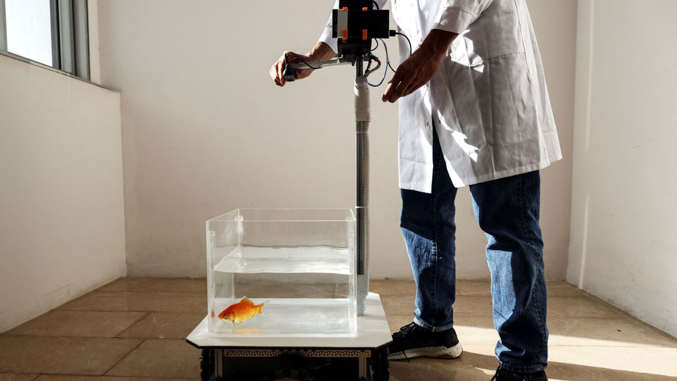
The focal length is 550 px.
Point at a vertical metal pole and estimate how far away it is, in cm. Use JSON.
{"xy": [360, 180], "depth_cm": 172.7}
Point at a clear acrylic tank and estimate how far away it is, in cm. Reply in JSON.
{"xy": [282, 272], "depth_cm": 165.7}
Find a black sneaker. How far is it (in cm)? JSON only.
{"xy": [423, 343], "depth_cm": 199.1}
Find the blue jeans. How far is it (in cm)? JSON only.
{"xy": [503, 259], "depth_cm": 166.4}
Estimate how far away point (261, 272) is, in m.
1.653
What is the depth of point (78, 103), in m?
2.805
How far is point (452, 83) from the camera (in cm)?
174.1
